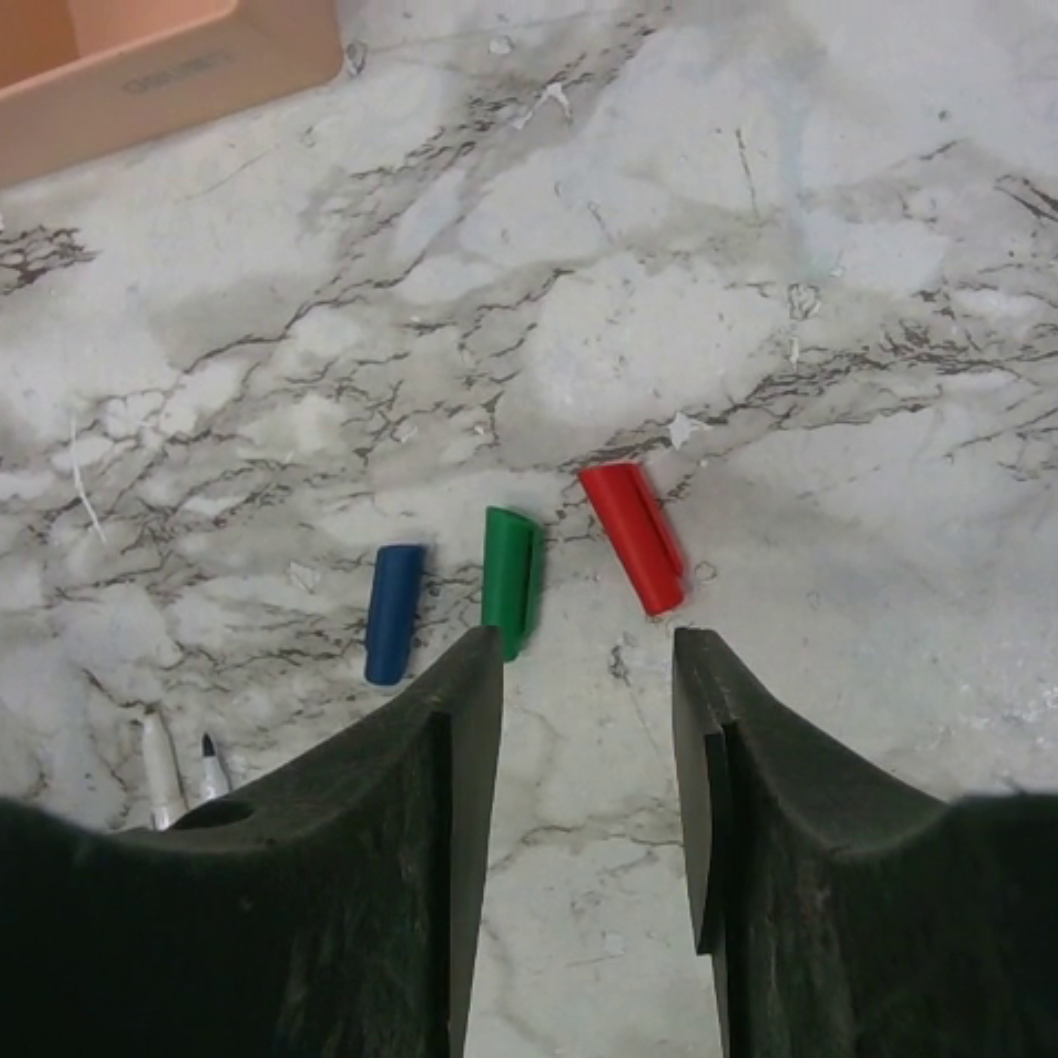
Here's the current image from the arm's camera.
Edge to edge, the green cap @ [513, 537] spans 0.6 in.
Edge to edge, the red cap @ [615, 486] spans 0.6 in.
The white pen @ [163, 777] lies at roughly 10.9 in from the camera.
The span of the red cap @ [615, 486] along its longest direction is 1.6 in.
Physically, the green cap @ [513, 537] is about 1.6 in in length.
